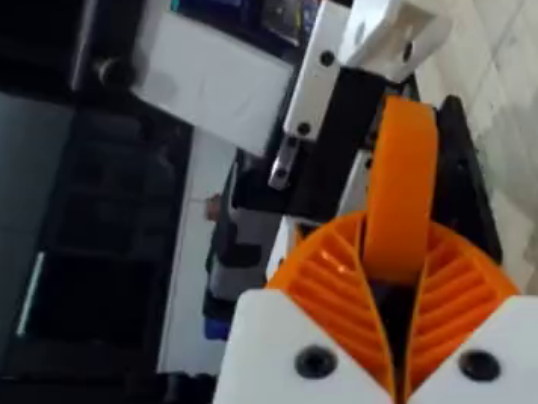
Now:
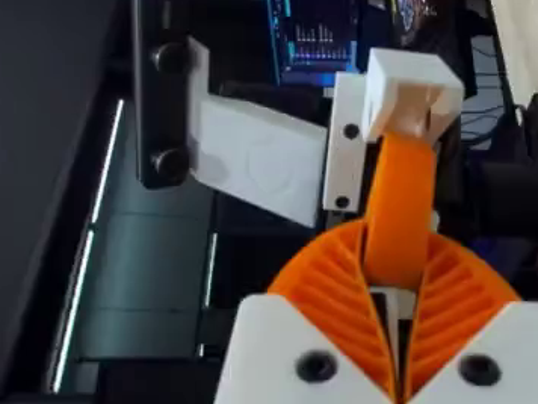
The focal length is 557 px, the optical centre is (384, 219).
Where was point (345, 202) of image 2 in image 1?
[306, 128]
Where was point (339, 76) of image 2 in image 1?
[324, 6]
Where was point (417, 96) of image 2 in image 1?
[406, 20]
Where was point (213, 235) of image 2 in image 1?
[40, 254]
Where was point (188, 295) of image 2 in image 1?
out of view
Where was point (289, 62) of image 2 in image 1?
hidden
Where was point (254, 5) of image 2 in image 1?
hidden
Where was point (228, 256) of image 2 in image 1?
[54, 280]
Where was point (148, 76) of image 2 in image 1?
out of view
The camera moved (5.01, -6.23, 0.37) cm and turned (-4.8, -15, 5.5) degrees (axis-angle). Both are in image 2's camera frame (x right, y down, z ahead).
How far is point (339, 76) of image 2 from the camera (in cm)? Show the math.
Same point in image 1: (324, 6)
Lens distortion: small
Without the rotation = (324, 6) rotated by (4.8, 15, -5.5) degrees = (448, -50)
Parallax in y = -50 - 76 = -126 px
Pixels from centre = -50 - 219 = -269 px
Depth = (focal length × move down - pixels from centre × move ahead) / parallax = (557 × (-6.23) - (-269) × 0.37) / (-126) = (-3470.11 - (-99.53)) / (-126) = -3370.58 / (-126) = 26.8 cm
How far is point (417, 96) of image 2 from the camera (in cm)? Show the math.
Same point in image 1: (406, 20)
Lens distortion: small
Without the rotation = (406, 20) rotated by (4.8, 15, -5.5) degrees = (537, -53)
Parallax in y = -53 - 96 = -149 px
Pixels from centre = -53 - 219 = -272 px
Depth = (focal length × move down - pixels from centre × move ahead) / parallax = (557 × (-6.23) - (-272) × 0.37) / (-149) = (-3470.11 - (-100.64)) / (-149) = -3369.47 / (-149) = 22.6 cm
